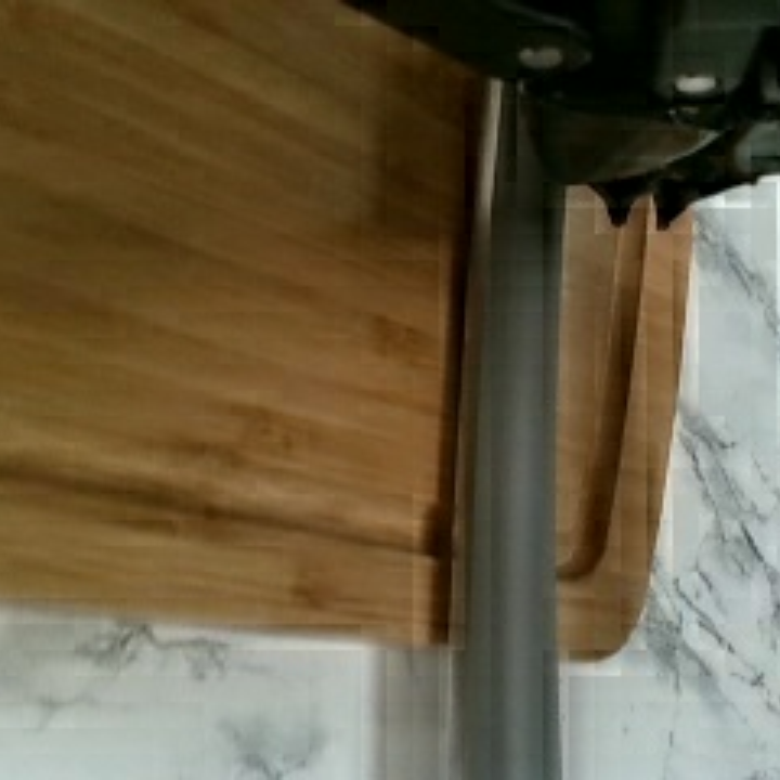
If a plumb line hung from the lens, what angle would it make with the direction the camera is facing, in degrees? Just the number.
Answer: 37
